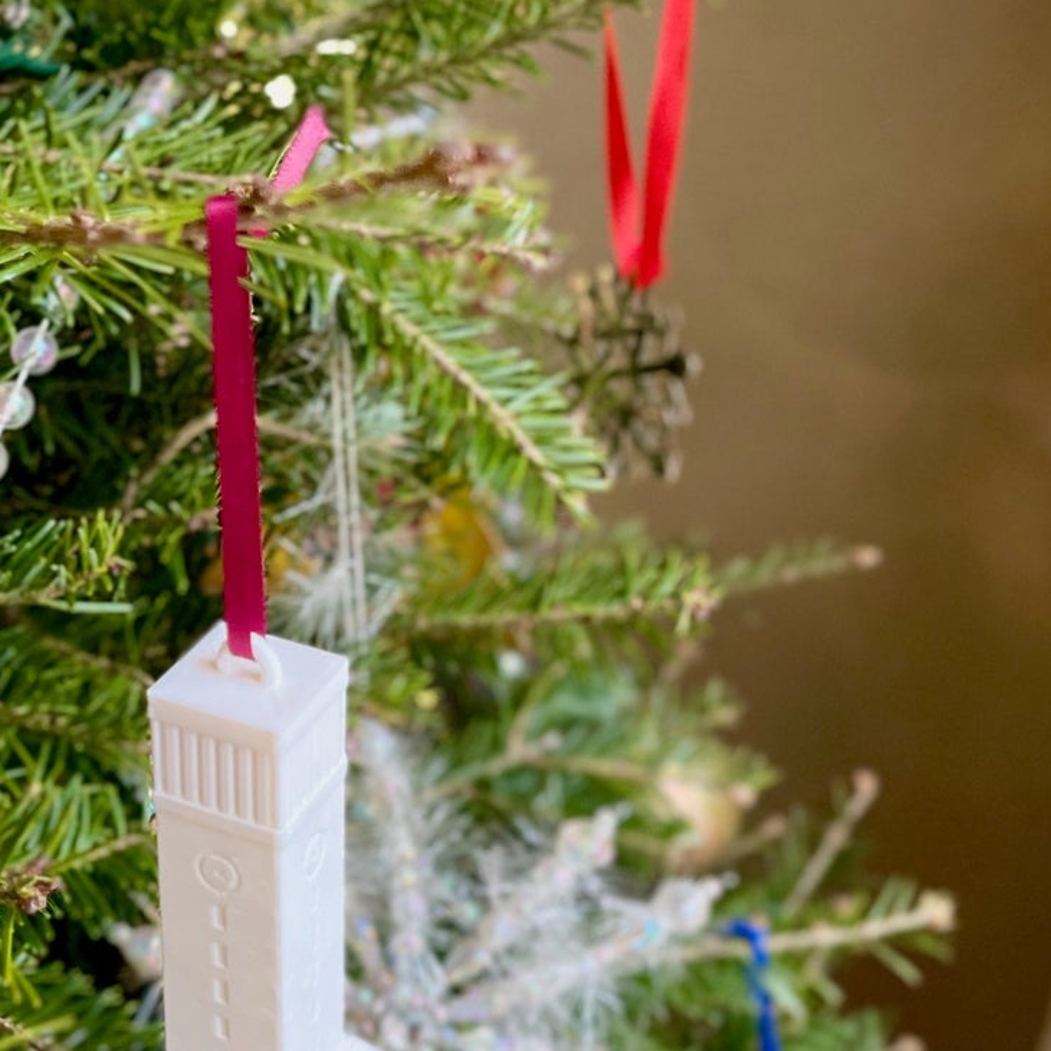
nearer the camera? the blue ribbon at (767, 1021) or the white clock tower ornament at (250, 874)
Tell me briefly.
I'd say the white clock tower ornament.
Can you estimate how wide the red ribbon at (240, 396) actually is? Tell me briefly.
Around 0.5 centimetres across.
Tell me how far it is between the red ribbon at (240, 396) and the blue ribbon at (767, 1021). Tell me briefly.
~33.1 centimetres
